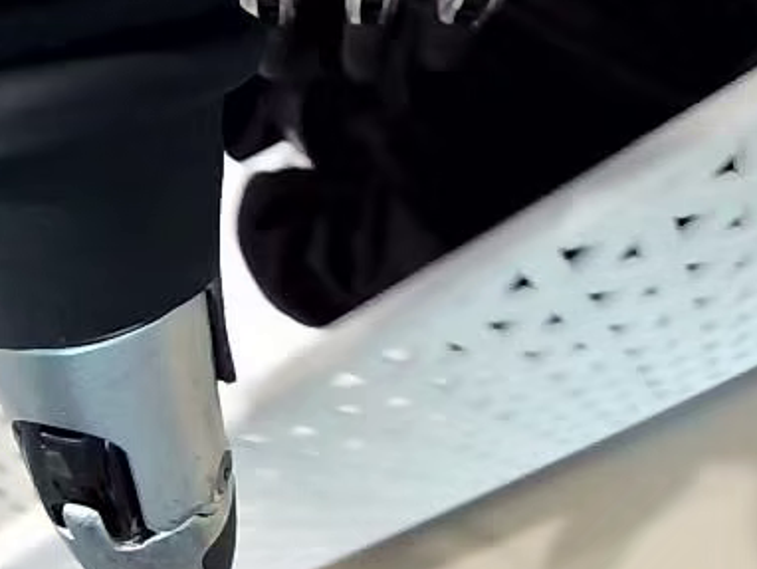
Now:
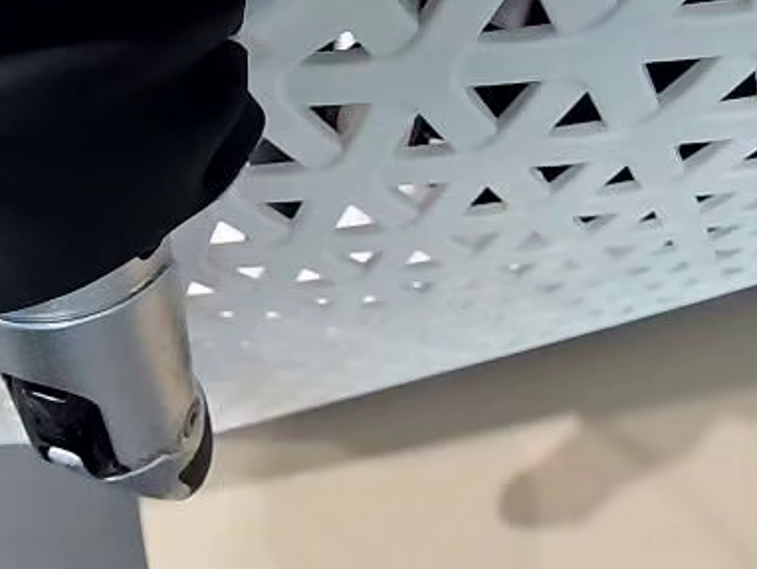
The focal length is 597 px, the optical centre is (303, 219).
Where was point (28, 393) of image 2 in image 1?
on the gripper
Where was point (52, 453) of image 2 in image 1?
on the gripper
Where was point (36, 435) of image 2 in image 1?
on the gripper
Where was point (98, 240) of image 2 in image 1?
on the gripper
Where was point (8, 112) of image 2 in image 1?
on the gripper
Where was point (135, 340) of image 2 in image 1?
on the gripper
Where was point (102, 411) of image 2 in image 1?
on the gripper
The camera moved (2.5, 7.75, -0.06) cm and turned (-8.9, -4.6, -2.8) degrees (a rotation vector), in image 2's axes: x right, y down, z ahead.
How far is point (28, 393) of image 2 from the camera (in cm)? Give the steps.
Match in image 1: it moves with the camera, so can't triangulate
Depth by eye ≈ 7.4 cm
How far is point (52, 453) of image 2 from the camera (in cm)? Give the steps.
Match in image 1: it moves with the camera, so can't triangulate
Depth by eye ≈ 8.1 cm
